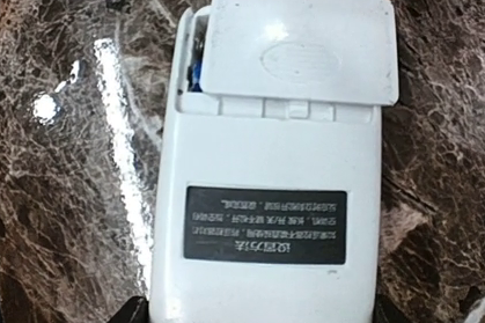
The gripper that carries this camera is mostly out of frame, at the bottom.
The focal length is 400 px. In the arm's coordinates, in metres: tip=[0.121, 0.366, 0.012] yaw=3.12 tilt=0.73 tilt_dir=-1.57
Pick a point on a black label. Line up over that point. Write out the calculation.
Black label: pixel (233, 224)
Where the gripper would land: (258, 317)
Error right in the picture ≈ -0.006 m
Error up in the picture ≈ 0.024 m
Picture right, in the arm's axes = (cos(yaw), sin(yaw)) = (cos(3.12), sin(3.12)) = (-1.000, 0.022)
Picture up, in the arm's axes = (-sin(yaw), cos(yaw)) = (-0.022, -1.000)
Move = error right · picture right + error up · picture up = -0.006 · (-1.000, 0.022) + 0.024 · (-0.022, -1.000) = (0.005, -0.024) m
Goal = tip + move = (0.121, 0.366) + (0.005, -0.024) = (0.126, 0.342) m
Length of the move = √(0.005² + (-0.024)²) = 0.025 m
Already lined up (within 0.02 m)? 0.025 ≥ 0.02, so no
